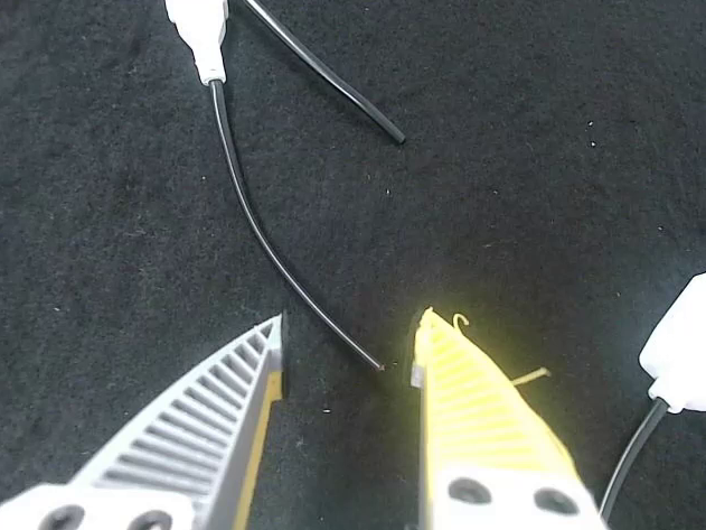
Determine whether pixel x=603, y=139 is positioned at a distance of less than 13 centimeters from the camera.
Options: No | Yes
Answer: No
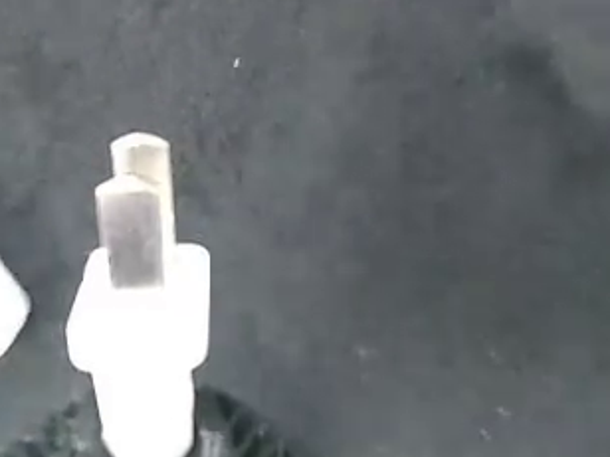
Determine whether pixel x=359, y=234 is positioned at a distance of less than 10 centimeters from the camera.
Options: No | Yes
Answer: No
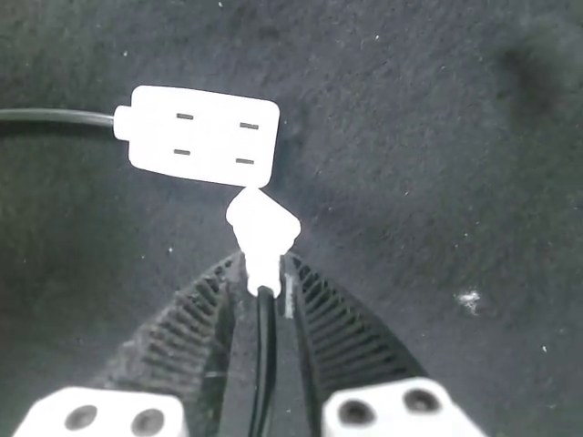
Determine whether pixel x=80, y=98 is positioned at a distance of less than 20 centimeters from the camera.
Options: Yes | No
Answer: Yes
